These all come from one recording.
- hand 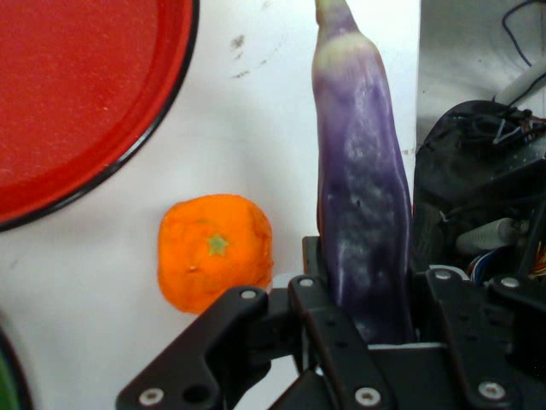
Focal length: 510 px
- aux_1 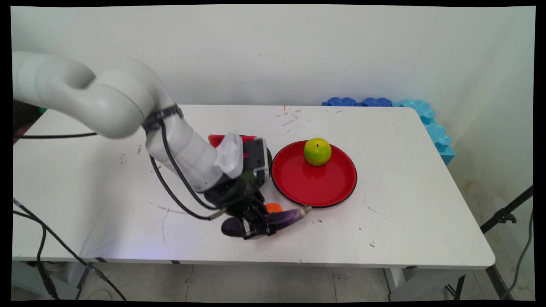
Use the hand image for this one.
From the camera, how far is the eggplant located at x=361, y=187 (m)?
Its depth is about 0.166 m.
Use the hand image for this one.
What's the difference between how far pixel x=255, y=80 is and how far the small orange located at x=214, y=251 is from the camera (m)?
It's 0.068 m deeper.
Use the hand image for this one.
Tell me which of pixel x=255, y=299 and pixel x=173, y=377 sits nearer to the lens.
That's pixel x=173, y=377.
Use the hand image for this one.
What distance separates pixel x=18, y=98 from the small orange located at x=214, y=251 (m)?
Close to 0.142 m.
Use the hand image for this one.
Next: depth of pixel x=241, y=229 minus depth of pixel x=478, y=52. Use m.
Close to -0.789 m.
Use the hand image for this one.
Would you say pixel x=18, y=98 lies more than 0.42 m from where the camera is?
nope
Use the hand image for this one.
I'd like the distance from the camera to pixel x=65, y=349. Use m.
Depth: 0.257 m.
